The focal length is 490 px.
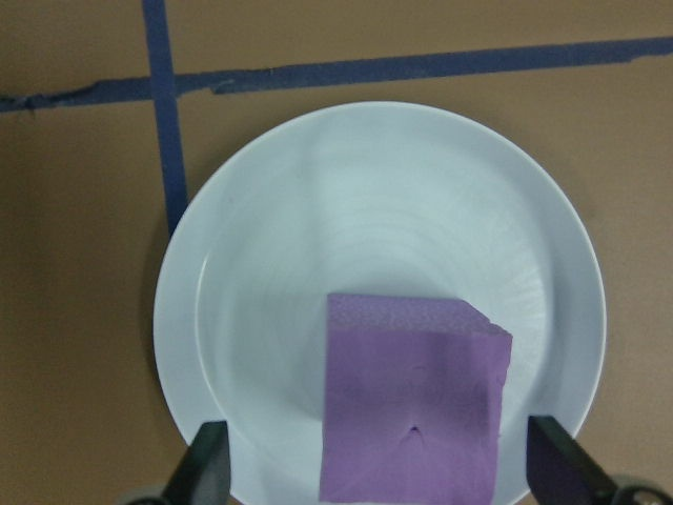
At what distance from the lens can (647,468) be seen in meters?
0.252

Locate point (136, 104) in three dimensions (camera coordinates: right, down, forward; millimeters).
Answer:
(-94, -68, 223)

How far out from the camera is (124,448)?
9.35 inches

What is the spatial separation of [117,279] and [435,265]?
15.1 cm

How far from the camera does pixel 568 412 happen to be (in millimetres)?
230

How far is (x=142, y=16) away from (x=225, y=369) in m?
0.166

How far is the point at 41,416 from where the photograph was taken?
0.234m

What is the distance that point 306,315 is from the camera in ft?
0.753

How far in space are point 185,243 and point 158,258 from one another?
2.2 centimetres

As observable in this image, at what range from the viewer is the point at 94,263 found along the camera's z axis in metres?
0.229

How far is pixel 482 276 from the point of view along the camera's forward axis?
0.230m

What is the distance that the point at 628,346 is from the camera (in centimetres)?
24.5

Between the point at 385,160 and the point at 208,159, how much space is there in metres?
0.082

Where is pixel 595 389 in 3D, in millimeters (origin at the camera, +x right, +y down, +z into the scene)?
(120, 65, 229)

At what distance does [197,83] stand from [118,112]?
0.126 ft

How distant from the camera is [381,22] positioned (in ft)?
0.738

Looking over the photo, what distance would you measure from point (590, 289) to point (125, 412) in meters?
0.229

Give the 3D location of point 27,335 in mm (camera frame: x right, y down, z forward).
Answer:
(-149, 40, 230)
